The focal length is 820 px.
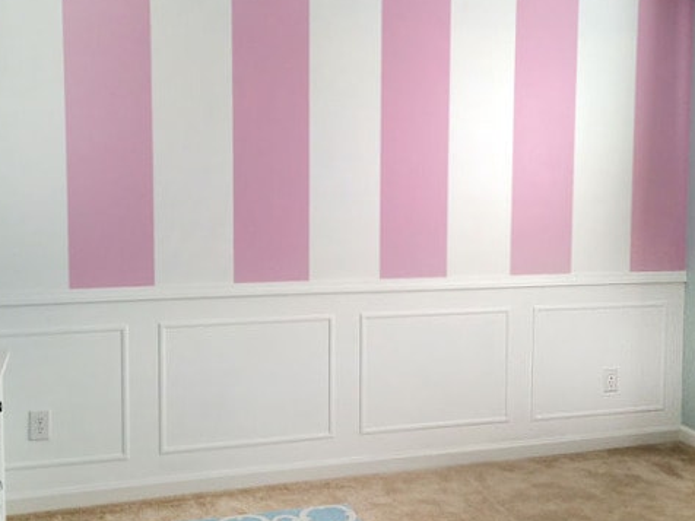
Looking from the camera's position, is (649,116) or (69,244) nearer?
(69,244)

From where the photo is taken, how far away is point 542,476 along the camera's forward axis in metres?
3.68

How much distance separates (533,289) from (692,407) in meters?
1.04

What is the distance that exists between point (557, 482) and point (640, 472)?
431 millimetres

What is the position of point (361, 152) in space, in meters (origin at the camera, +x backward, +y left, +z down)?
(-3.58, -0.06, -0.47)

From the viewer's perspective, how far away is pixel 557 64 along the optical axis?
12.6 ft

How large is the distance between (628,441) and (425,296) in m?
1.32

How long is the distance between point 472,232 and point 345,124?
0.78 meters

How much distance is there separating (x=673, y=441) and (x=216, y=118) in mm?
2775

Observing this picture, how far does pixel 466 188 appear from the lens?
12.3 ft

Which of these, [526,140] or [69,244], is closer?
[69,244]

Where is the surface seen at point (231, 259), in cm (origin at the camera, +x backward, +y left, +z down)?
(-342, 49, -1)

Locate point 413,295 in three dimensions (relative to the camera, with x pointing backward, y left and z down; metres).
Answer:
(-3.71, -0.30, 0.16)

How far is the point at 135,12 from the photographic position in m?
3.22

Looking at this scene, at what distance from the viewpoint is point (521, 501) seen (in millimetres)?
3390

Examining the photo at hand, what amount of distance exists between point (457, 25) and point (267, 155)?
3.46 feet

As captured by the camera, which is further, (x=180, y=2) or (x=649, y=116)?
(x=649, y=116)

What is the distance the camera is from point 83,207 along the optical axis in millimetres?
3214

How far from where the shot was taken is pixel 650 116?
13.2 ft

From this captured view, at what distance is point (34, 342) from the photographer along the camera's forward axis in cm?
319

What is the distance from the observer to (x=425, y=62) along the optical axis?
3.64m
